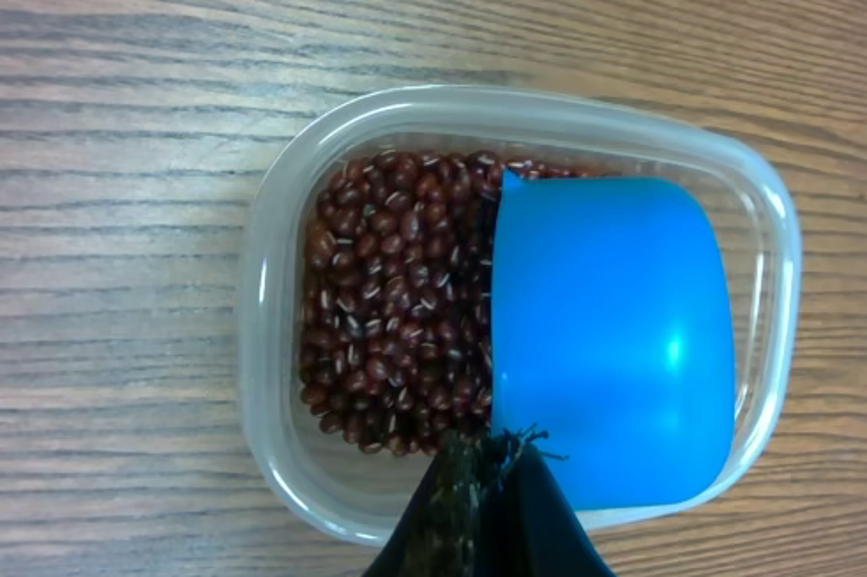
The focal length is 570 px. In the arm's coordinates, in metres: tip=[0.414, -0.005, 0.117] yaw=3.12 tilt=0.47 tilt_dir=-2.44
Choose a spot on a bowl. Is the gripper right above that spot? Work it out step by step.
Bowl: pixel (341, 487)
Going straight down, the gripper lands at: (411, 353)
Offset right in the picture ≈ -0.022 m
Offset up in the picture ≈ -0.027 m
Picture right, in the arm's axes = (cos(yaw), sin(yaw)) = (cos(3.12), sin(3.12)) = (-1.000, 0.022)
Picture up, in the arm's axes = (-sin(yaw), cos(yaw)) = (-0.022, -1.000)
Move = offset right × picture right + offset up × picture up = -0.022 × (-1.000, 0.022) + (-0.027) × (-0.022, -1.000) = (0.023, 0.027) m
Target = tip + move = (0.414, -0.005) + (0.023, 0.027) = (0.437, 0.022) m
Distance to move = √(0.023² + 0.027²) = 0.035 m
Lined up (within 0.02 m)? 0.035 ≥ 0.02, so no
